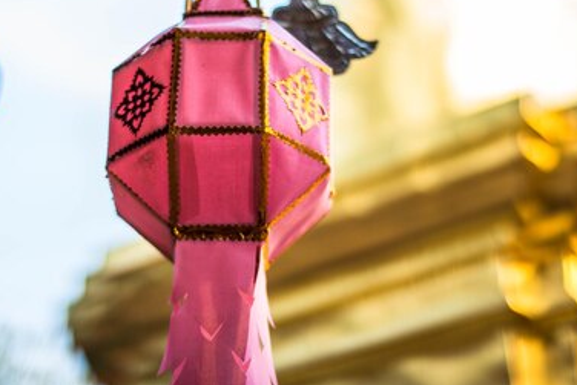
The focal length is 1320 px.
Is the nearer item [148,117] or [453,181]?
[148,117]

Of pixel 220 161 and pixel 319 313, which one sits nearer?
pixel 220 161

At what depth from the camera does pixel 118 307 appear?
5.15 metres

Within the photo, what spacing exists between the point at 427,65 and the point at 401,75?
0.11 m

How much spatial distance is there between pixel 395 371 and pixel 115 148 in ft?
7.54

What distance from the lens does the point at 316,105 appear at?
2503 mm

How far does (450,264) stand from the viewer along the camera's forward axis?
4582mm

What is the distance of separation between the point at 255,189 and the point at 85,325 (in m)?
3.04

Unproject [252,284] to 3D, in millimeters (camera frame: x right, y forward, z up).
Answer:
(-65, 2373, -165)

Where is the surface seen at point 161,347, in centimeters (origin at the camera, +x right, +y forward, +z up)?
(-49, 514, -60)

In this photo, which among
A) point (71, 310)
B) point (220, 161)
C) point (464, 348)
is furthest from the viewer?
point (71, 310)

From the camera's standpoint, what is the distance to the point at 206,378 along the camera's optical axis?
2.31 meters

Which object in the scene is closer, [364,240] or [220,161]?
[220,161]

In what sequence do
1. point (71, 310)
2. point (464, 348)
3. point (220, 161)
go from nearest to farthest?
1. point (220, 161)
2. point (464, 348)
3. point (71, 310)

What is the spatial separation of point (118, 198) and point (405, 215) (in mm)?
2298

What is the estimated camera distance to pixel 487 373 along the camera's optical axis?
4338 millimetres

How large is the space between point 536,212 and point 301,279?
89cm

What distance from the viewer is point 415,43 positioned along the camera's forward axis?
528cm

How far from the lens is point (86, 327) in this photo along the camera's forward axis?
523cm

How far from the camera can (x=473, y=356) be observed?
14.4 feet

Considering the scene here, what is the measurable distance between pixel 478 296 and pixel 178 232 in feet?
7.52

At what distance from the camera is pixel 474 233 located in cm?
457

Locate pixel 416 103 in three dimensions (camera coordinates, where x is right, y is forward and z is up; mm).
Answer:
(498, 5132, 347)
